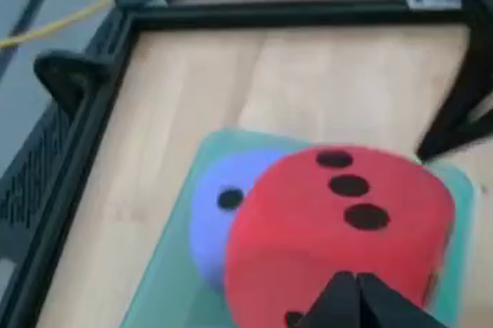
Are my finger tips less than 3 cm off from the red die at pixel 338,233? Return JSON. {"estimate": false}
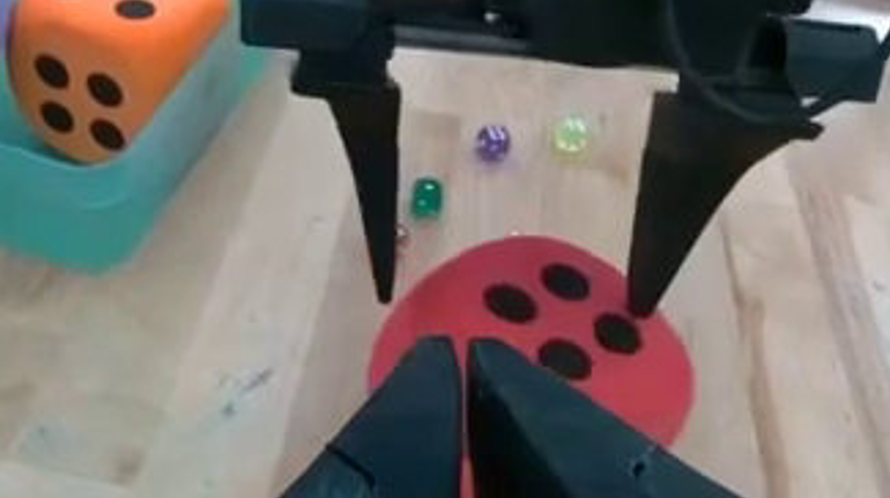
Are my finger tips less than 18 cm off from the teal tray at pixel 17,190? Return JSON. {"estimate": false}
